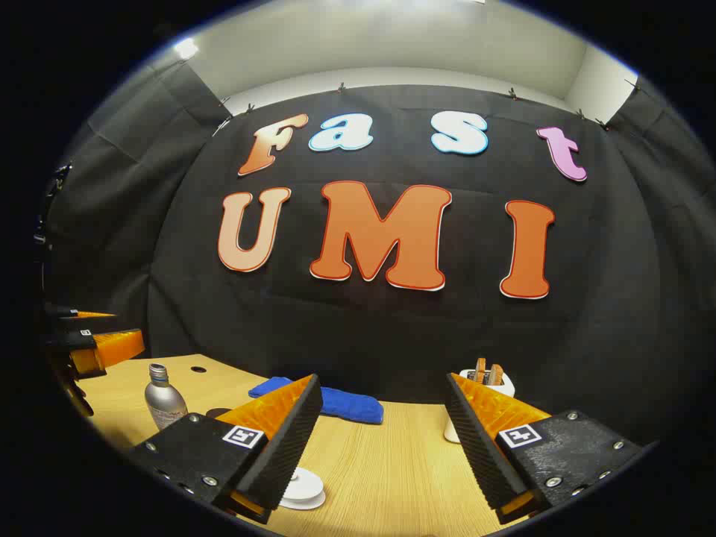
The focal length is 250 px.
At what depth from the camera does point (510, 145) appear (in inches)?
22.57

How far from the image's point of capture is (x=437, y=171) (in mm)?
622

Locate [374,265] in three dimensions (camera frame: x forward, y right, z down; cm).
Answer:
(64.2, 4.5, -1.0)

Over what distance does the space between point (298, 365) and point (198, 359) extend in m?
0.446

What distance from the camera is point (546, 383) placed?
0.460 meters

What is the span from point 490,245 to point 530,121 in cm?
65.2

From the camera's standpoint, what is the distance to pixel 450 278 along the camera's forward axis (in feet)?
1.905

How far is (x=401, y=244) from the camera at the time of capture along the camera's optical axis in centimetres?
62.3

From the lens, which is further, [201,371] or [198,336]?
[198,336]

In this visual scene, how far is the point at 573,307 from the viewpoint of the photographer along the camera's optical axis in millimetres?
454

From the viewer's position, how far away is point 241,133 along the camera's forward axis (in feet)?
2.903

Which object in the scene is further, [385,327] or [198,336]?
[198,336]

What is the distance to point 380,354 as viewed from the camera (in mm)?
631

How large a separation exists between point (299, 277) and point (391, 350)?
35.7cm

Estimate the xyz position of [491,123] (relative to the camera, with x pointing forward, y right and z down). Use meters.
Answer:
(0.601, 0.456, -0.598)

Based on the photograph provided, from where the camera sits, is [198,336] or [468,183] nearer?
[468,183]

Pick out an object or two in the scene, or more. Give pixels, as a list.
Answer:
- bottle (164,402)

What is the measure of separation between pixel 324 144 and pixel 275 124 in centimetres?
33.8
